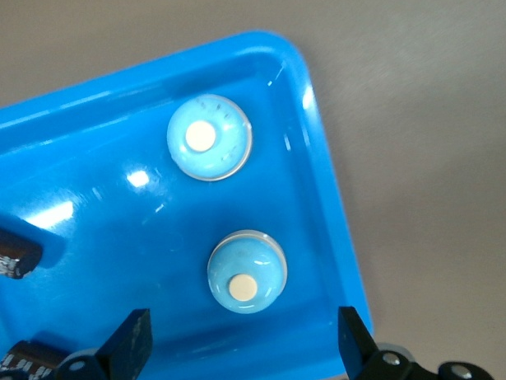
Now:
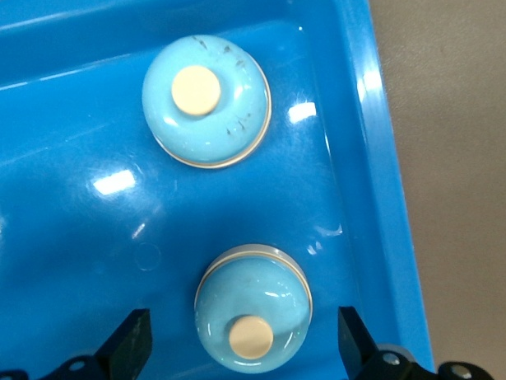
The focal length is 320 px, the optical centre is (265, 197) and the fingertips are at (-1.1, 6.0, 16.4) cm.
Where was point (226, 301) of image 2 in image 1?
[227, 267]
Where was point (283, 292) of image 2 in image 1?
[263, 259]
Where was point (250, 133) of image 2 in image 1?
[237, 158]
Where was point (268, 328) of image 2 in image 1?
[254, 281]
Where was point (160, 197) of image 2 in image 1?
[181, 200]
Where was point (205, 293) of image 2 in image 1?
[213, 263]
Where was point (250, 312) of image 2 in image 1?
[242, 272]
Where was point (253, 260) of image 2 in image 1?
[244, 240]
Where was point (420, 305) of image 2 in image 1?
[354, 264]
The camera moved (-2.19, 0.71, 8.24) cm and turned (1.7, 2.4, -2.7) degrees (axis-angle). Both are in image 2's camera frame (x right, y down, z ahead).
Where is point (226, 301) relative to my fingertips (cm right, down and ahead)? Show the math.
Same point in image 1: (227, 267)
Lens distortion: small
Corrected for the turn = (227, 267) rotated by (-1.7, -2.4, 2.7) degrees = (209, 275)
Parallax in y = 275 - 301 = -26 px
Pixels from centre = 275 - 197 = 78 px
Depth = (focal length * move down - pixels from centre * move ahead) / parallax = (320 * 0.71 - 78 * 8.24) / (-26) = (227.2 - 642.72) / (-26) = -415.52 / (-26) = 16.0 cm
Right of the camera = (x - centre x) * depth / focal length = (226 - 265) * 16.0 / 320 = -1.9 cm
Down from the camera = (y - centre y) * depth / focal length = (301 - 197) * 16.0 / 320 = 5.2 cm
Offset = (right, down, depth) - fingertips = (-1.9, 5.2, 16.0) - (-1.1, 6.0, 16.4) = (-0.8, -0.8, -0.4) cm
Between the fingers? yes
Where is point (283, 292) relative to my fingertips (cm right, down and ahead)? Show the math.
Same point in image 1: (263, 259)
Lens distortion: small
Corrected for the turn = (263, 259) rotated by (-1.7, -2.4, 2.7) degrees = (246, 269)
Parallax in x = 246 - 283 = -37 px
Pixels from centre = 246 - 265 = -19 px
Depth = (focal length * move right - pixels from centre * move ahead) / parallax = (320 * (-2.19) - (-19) * 8.24) / (-37) = (-700.8 - (-156.56)) / (-37) = -544.24 / (-37) = 14.7 cm
Right of the camera = (x - centre x) * depth / focal length = (283 - 265) * 14.7 / 320 = 0.8 cm
Down from the camera = (y - centre y) * depth / focal length = (292 - 197) * 14.7 / 320 = 4.4 cm
Offset = (right, down, depth) - fingertips = (0.8, 4.4, 14.7) - (-1.1, 6.0, 16.4) = (1.9, -1.6, -1.7) cm
Between the fingers? maybe
